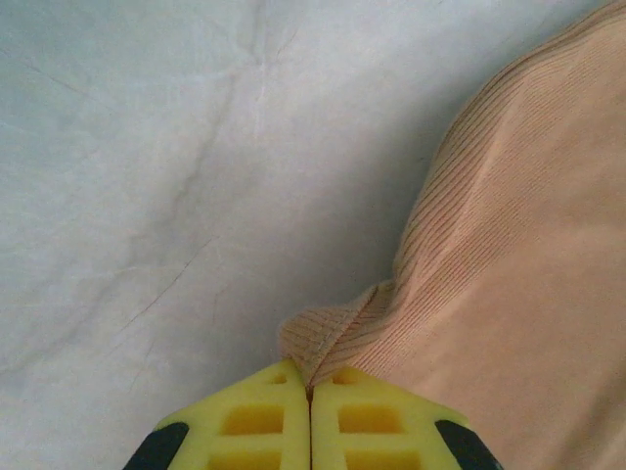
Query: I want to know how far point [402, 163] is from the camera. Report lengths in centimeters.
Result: 13.9cm
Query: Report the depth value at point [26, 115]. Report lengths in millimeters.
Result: 111mm
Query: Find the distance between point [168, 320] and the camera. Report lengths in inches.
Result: 5.0in
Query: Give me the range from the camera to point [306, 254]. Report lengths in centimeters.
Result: 13.6cm
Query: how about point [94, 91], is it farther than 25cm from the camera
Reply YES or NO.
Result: NO
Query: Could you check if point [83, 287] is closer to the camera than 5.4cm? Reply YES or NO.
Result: NO
